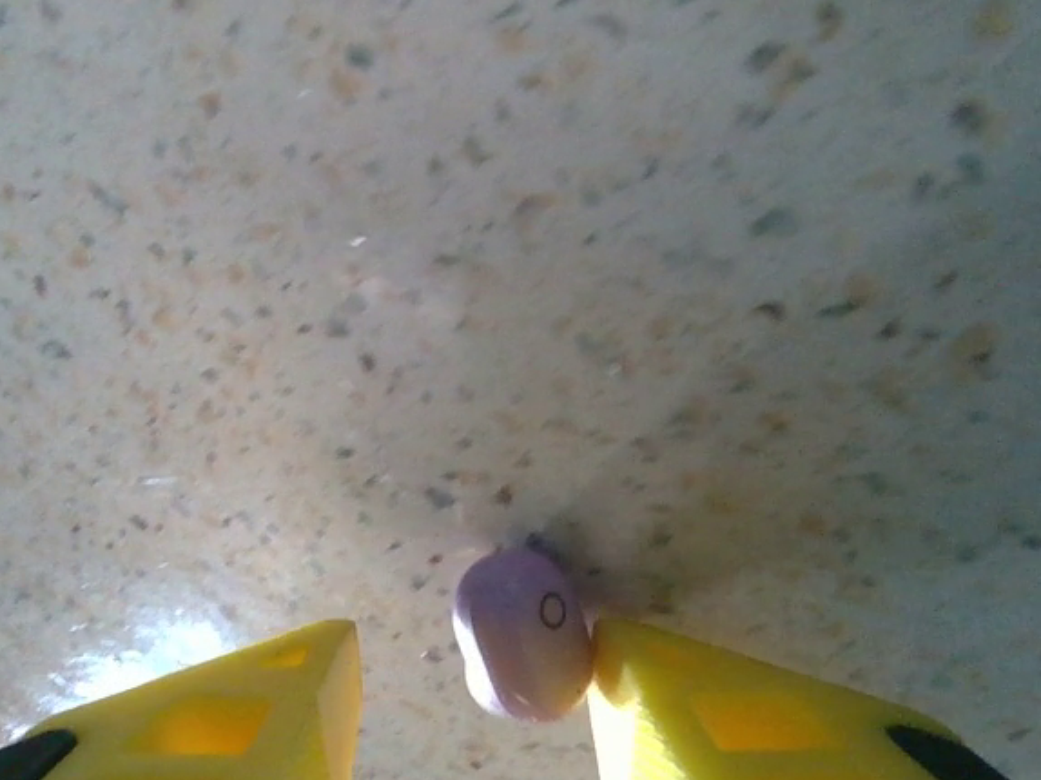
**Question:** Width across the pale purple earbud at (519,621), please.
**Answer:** 0.016 metres wide.

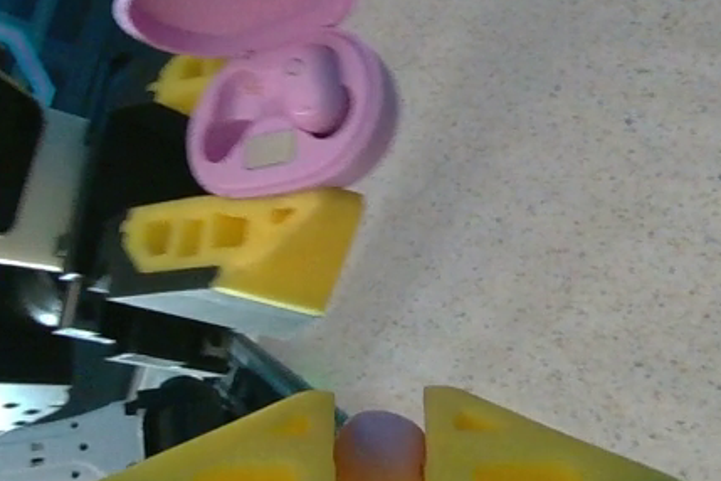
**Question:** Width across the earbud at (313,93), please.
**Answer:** 0.013 metres wide.

